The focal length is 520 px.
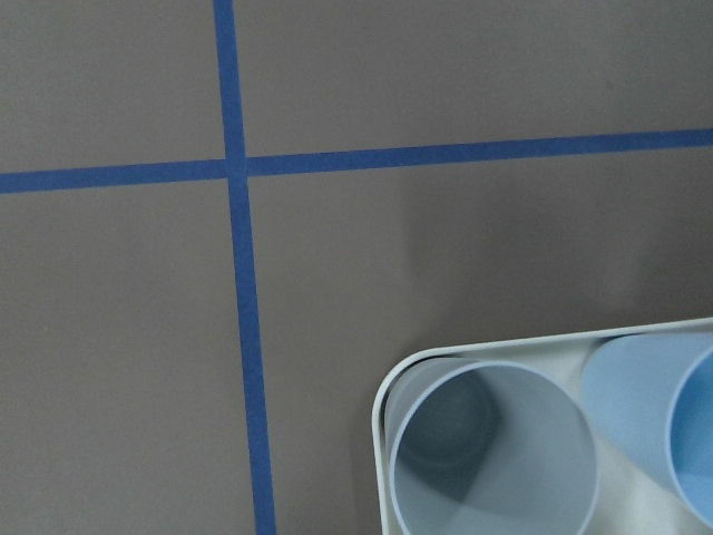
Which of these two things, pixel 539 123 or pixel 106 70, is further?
pixel 539 123

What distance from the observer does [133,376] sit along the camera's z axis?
255 mm

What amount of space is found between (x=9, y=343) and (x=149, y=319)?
6.7 cm

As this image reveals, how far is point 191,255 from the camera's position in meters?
0.260

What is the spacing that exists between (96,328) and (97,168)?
0.259ft

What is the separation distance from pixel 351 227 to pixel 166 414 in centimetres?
13.1

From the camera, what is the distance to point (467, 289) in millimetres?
272

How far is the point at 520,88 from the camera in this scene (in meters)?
0.279

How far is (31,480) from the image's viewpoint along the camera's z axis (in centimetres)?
24.9

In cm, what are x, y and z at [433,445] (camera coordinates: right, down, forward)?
(3.9, 8.9, 26.4)

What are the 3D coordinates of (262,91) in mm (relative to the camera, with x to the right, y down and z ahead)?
(-49, -92, 266)

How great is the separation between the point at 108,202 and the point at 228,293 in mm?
74

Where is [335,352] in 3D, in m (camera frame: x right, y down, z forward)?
(-0.011, 0.042, 0.264)

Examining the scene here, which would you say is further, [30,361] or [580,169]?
[580,169]

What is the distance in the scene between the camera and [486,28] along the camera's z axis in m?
0.278

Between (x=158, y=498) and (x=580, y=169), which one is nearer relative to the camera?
(x=158, y=498)

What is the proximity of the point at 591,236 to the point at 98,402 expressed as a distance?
0.876ft

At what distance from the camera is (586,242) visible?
0.915 feet

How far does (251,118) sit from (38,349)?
15.4 centimetres

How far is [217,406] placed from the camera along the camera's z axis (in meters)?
0.258

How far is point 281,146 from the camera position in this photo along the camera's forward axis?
266 mm
